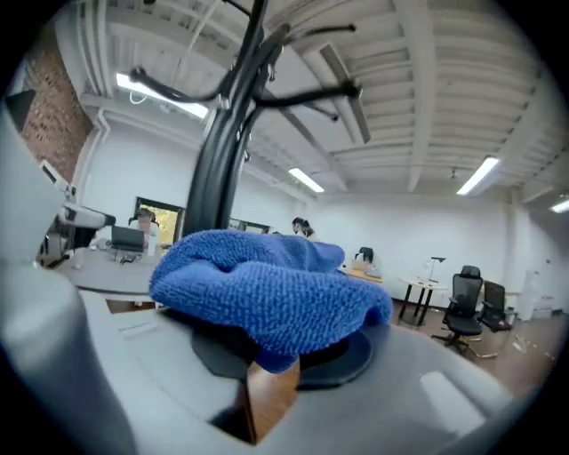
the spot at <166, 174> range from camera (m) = 1.99
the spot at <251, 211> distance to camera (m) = 3.53
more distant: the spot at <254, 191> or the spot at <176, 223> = spot at <254, 191>
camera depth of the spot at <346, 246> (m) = 3.30
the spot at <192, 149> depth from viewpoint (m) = 2.26
